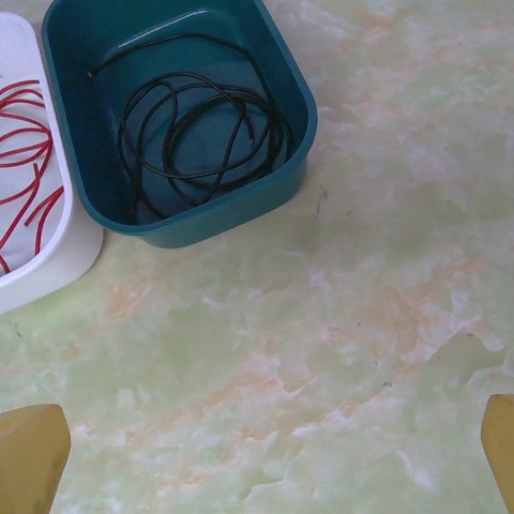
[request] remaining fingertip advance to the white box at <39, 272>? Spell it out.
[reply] One hundred seventy-four millimetres.
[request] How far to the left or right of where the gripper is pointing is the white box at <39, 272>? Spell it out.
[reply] Left by one hundred fifty-two millimetres.
